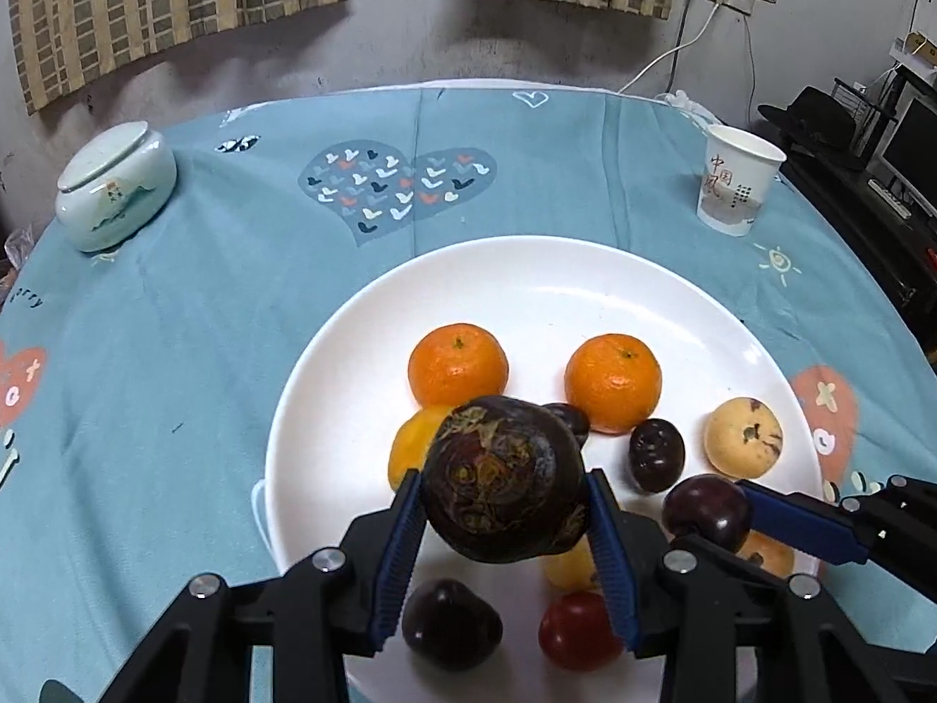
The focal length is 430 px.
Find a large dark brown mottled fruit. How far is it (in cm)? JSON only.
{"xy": [504, 494], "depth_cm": 10.3}
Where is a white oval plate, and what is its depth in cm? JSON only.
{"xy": [543, 294], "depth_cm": 24.2}
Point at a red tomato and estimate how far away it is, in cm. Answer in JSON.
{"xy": [574, 631], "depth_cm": 12.9}
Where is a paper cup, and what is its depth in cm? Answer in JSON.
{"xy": [743, 163], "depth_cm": 27.5}
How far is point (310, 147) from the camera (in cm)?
34.5
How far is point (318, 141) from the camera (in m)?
0.352
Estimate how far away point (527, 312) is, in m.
0.237
